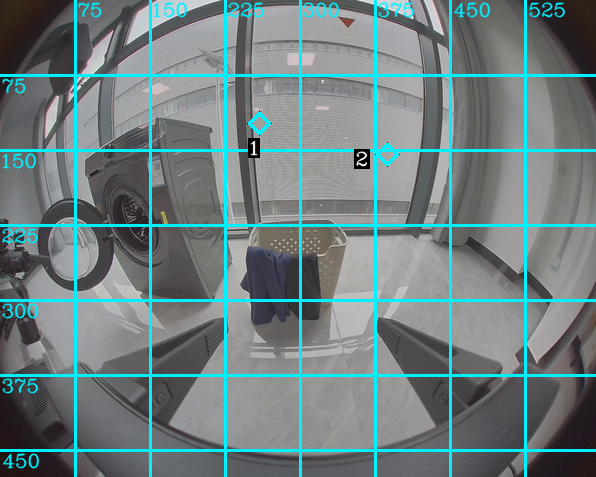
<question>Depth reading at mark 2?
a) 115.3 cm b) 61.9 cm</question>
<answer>a</answer>
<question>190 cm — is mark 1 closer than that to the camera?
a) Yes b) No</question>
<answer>a</answer>
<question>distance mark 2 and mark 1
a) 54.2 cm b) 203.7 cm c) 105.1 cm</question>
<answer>c</answer>
